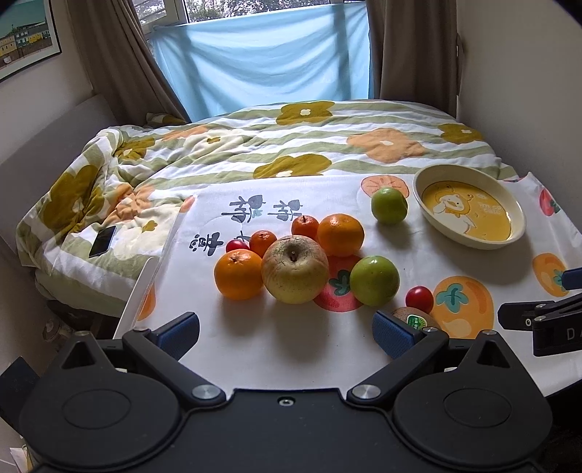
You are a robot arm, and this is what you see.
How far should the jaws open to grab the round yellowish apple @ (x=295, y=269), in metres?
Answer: 0.069 m
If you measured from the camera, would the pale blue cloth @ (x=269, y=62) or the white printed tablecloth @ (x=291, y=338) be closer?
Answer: the white printed tablecloth
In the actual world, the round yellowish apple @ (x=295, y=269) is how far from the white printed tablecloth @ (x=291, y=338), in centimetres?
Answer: 7.6 cm
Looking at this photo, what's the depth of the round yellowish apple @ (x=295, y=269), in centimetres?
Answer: 26.3 cm
